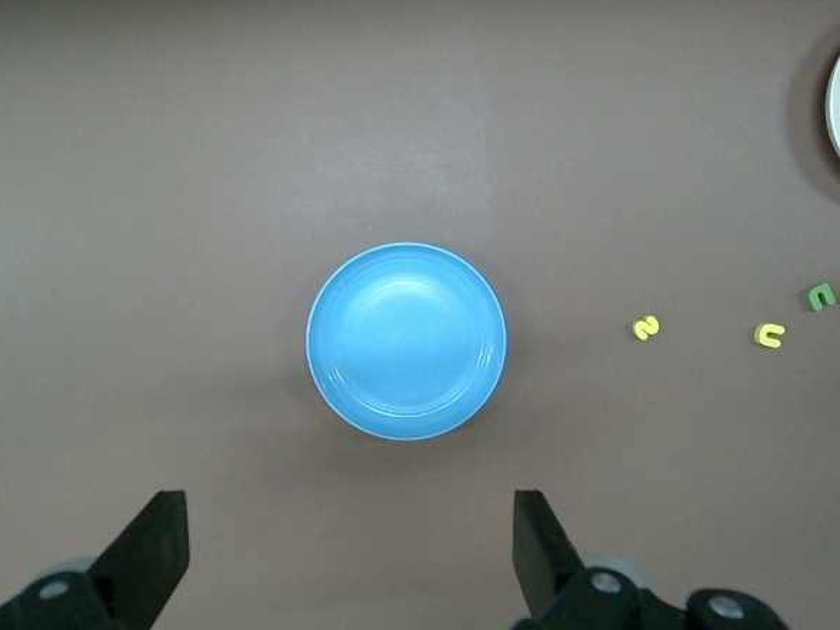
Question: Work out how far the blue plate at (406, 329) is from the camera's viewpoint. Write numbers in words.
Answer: fifty-six centimetres

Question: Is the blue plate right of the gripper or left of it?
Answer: right

